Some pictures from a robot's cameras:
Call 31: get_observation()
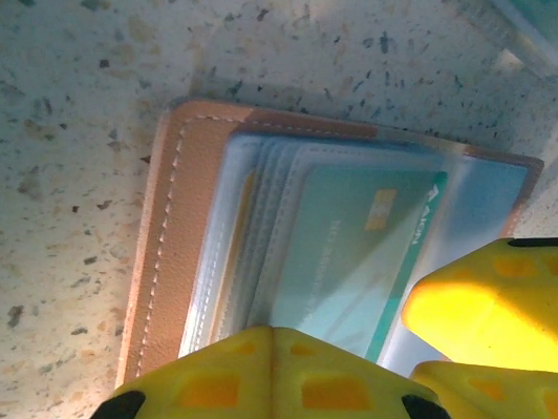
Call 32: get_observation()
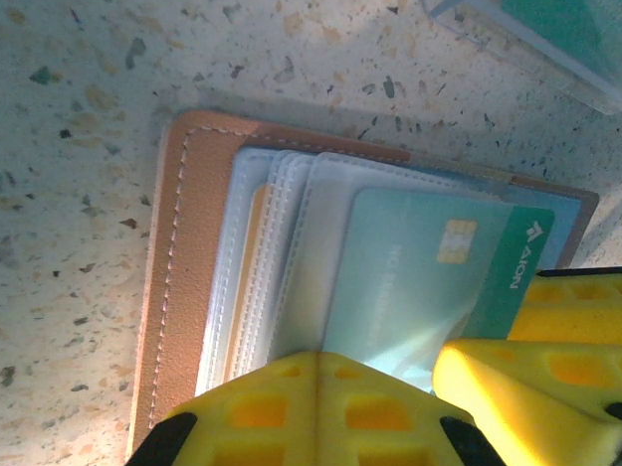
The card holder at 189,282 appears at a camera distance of 7.7 cm.
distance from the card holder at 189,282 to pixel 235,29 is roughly 4.8 cm
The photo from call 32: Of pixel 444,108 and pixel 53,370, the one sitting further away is pixel 444,108.
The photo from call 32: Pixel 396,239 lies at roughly 8.4 cm from the camera.
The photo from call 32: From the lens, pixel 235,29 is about 6.8 cm away.
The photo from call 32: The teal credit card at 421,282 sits 9.1 cm from the camera.
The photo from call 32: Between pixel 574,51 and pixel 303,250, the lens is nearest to pixel 303,250.
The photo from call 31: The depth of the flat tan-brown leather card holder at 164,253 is 7.9 cm.
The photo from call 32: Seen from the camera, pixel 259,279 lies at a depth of 7.9 cm.
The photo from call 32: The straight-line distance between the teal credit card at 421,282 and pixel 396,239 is 1.4 cm.
